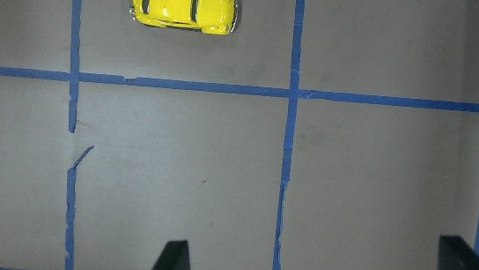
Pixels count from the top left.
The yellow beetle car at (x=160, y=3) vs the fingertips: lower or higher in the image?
Higher
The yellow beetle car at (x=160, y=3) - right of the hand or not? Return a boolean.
False
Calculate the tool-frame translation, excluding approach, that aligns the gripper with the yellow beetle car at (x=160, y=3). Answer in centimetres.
Left 13.7 centimetres, up 13.1 centimetres
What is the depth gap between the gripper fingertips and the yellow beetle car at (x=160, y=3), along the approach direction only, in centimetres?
27.4 centimetres
